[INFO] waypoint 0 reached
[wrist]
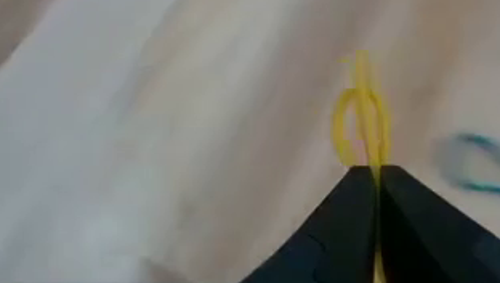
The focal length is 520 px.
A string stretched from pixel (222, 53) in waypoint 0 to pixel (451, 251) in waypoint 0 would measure one hundred eighty-two millimetres.
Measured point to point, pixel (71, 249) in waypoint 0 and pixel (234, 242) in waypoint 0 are sixty-one millimetres apart.
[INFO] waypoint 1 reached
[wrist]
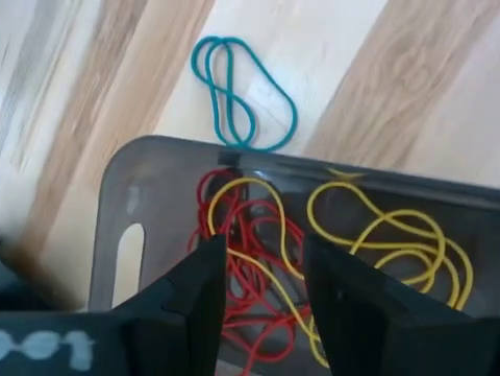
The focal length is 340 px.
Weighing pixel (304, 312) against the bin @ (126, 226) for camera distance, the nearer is pixel (304, 312).
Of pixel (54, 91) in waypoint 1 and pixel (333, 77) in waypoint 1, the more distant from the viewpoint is pixel (54, 91) in waypoint 1.
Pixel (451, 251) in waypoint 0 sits sixty-seven millimetres from the camera.
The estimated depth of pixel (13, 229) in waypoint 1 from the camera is two hundred fifty-seven millimetres.
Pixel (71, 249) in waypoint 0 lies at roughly two hundred twelve millimetres from the camera.
